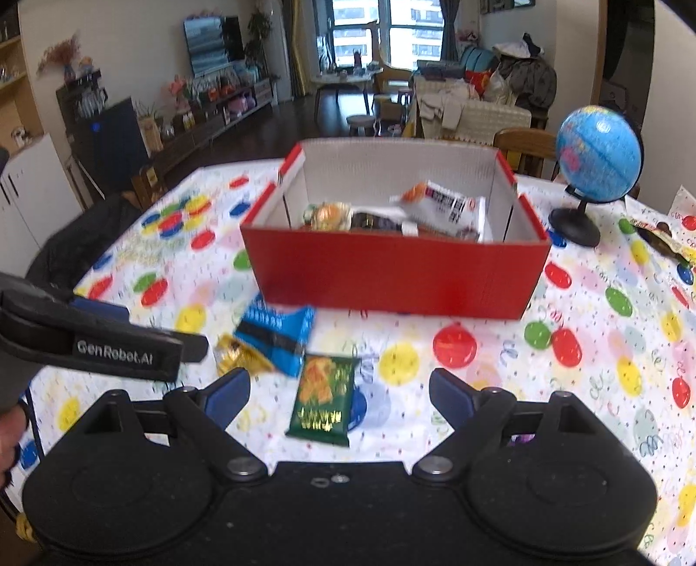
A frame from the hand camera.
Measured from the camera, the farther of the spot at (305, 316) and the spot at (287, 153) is the spot at (287, 153).
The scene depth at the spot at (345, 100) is one hundred forty-five inches.
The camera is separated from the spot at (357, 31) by one hundred forty-two inches.
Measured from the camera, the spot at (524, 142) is twenty-eight inches away.
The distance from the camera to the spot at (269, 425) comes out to ten inches.
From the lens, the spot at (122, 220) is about twenty-four inches away.
